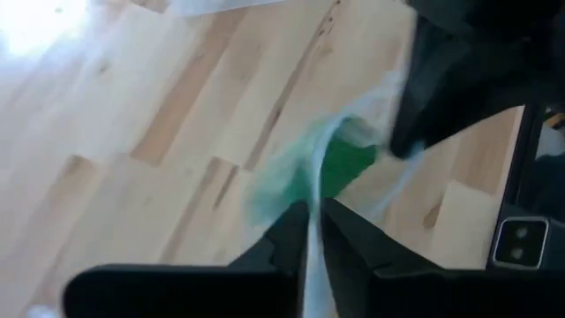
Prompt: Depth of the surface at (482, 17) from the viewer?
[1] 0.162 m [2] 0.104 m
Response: [2]

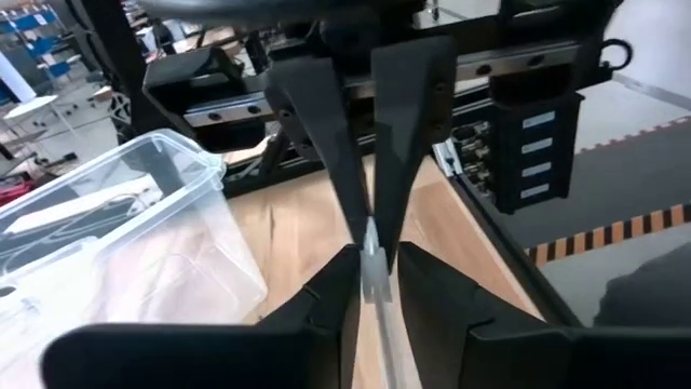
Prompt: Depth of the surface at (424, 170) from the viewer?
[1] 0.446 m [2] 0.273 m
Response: [1]

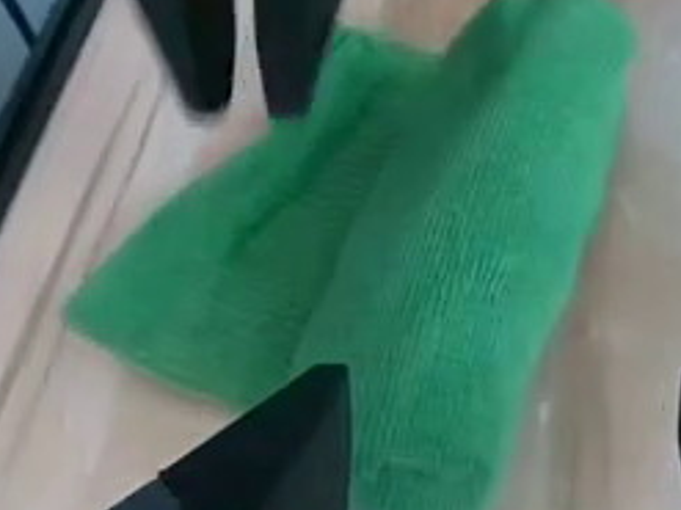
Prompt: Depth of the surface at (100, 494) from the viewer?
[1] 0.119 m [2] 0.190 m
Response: [2]

